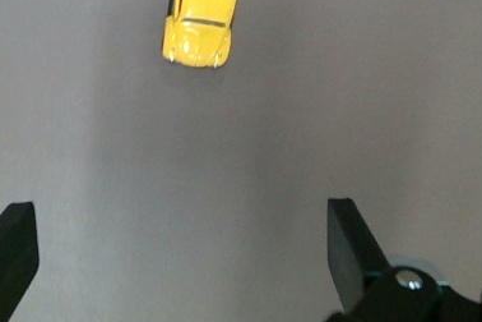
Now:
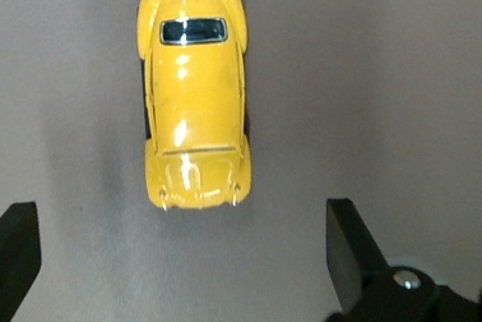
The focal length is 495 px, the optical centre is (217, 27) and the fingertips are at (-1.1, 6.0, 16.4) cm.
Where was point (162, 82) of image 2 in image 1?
out of view
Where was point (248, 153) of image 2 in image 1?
[229, 35]
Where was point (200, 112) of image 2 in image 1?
out of view
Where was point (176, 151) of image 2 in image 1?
[190, 18]
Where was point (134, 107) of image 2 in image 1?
out of view
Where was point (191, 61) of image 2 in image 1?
out of view
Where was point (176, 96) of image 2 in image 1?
out of view
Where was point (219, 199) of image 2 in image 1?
[205, 63]
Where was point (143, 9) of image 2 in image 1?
out of view
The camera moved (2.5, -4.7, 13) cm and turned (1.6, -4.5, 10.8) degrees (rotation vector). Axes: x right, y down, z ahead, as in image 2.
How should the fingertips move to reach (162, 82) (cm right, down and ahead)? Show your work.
In image 1: out of view, so can't triangulate
Depth ≈ 20.2 cm
Right of the camera = (x - centre x) · depth / focal length = (162 - 217) · 20.2 / 495 = -2.2 cm
Down from the camera = (y - centre y) · depth / focal length = (82 - 27) · 20.2 / 495 = 2.2 cm
Offset = (right, down, depth) - fingertips = (-2.2, 2.2, 20.2) - (-1.1, 6.0, 16.4) = (-1.1, -3.8, 3.8) cm
Between the fingers? no
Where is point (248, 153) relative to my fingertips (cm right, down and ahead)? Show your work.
In image 1: (229, 35)
Lens distortion: small
With the camera's turn undone = (229, 35) rotated by (-1.6, 4.5, -10.8) degrees = (270, 43)
Shift in y = 43 - 153 = -110 px
Pixels from centre = 43 - 27 = 16 px
Depth = (focal length · move down - pixels from centre · move ahead) / shift = (495 · (-4.7) - 16 · 13) / (-110) = (-2326.5 - 208) / (-110) = -2534.5 / (-110) = 23.0 cm
Right of the camera = (x - centre x) · depth / focal length = (248 - 217) · 23.0 / 495 = 1.4 cm
Down from the camera = (y - centre y) · depth / focal length = (153 - 27) · 23.0 / 495 = 5.9 cm
Offset = (right, down, depth) - fingertips = (1.4, 5.9, 23.0) - (-1.1, 6.0, 16.4) = (2.5, -0.1, 6.6) cm
Between the fingers? no
